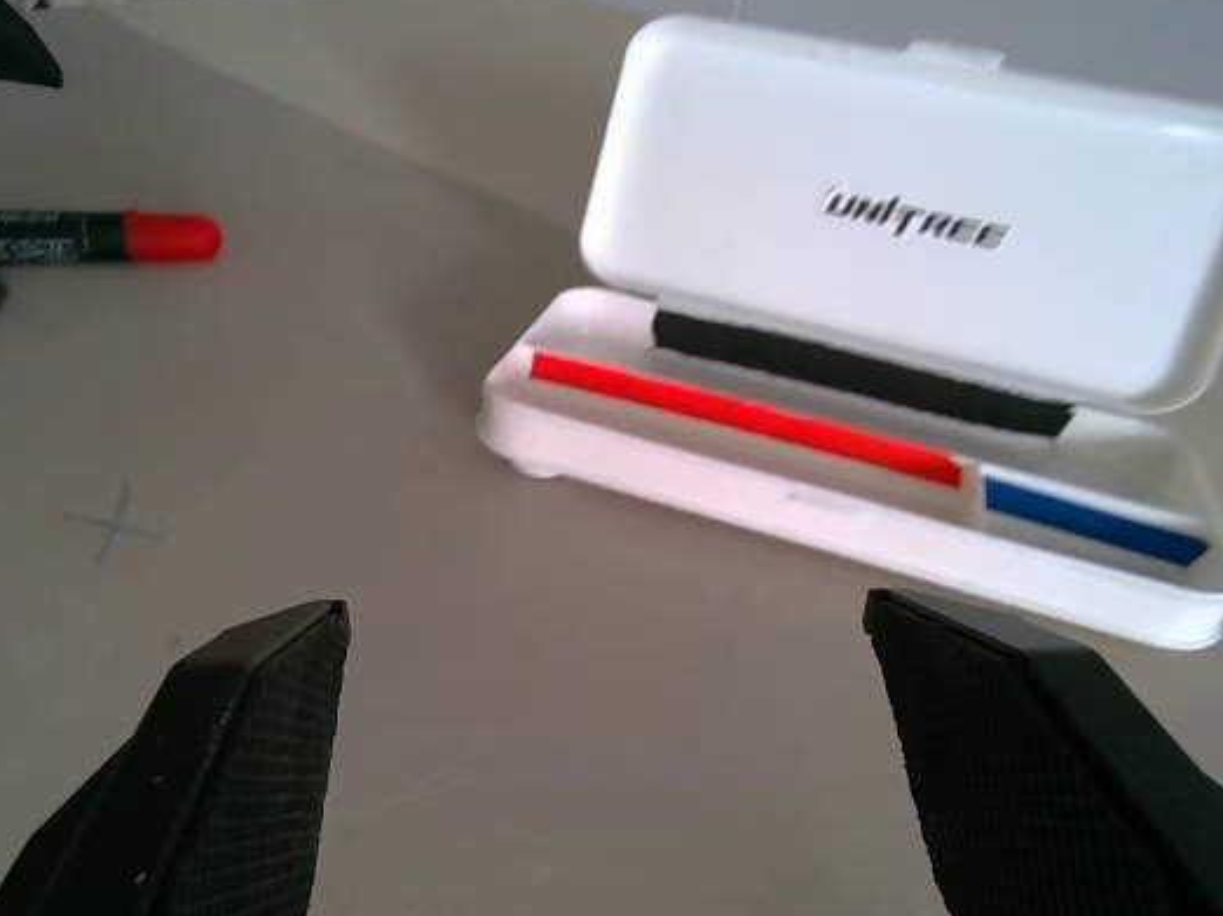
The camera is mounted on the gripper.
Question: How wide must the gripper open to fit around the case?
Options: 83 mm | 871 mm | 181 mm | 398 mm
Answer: 181 mm

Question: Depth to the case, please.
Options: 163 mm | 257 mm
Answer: 257 mm

